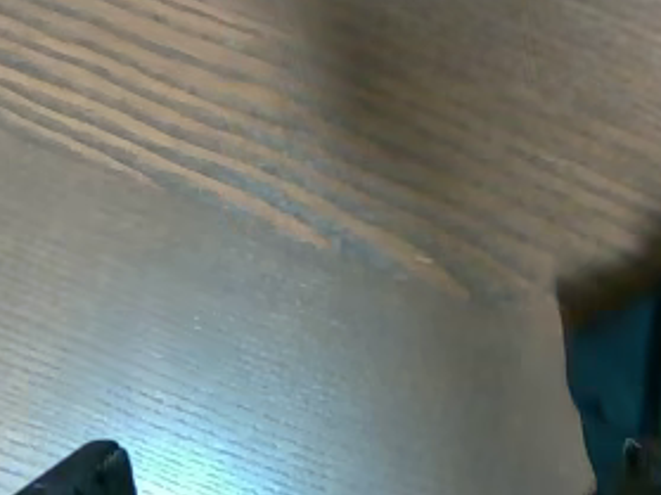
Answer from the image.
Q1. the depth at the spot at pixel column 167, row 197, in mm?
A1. 320 millimeters

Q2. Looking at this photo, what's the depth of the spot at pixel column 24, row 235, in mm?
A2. 317 millimeters

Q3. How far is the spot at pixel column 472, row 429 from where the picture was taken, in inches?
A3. 12.6 inches

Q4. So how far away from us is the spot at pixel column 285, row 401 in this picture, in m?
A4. 0.319 meters

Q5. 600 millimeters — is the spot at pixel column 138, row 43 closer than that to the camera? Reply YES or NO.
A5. YES

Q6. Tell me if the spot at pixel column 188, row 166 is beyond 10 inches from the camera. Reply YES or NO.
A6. YES

